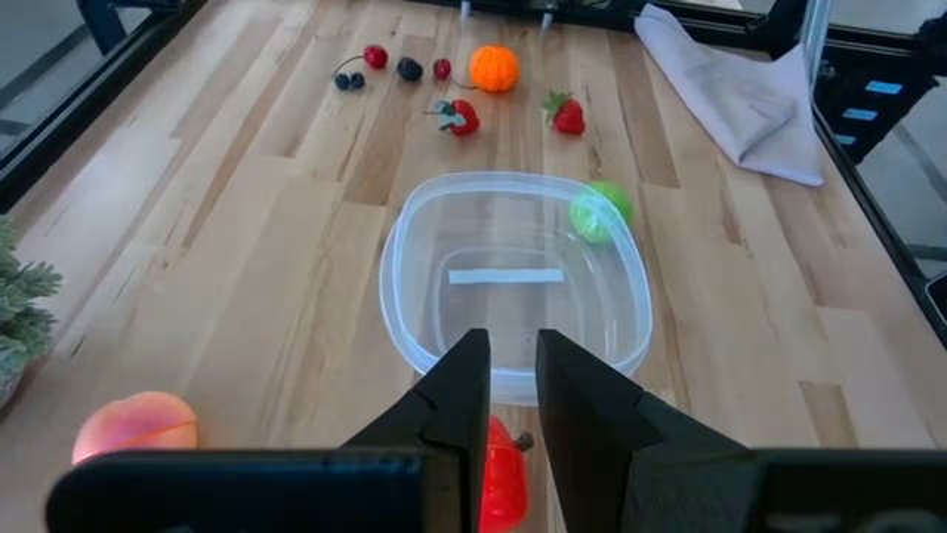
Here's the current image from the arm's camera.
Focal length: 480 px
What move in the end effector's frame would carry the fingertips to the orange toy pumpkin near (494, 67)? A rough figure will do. Right 1 cm / up 9 cm / forward 44 cm.
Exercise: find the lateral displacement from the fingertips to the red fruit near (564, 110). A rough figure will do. Right 7 cm.
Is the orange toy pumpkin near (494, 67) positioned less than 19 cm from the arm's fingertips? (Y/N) N.
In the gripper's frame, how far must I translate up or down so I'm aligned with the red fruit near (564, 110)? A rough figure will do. Up 4 cm.
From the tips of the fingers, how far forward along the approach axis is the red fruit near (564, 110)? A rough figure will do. Approx. 40 cm.
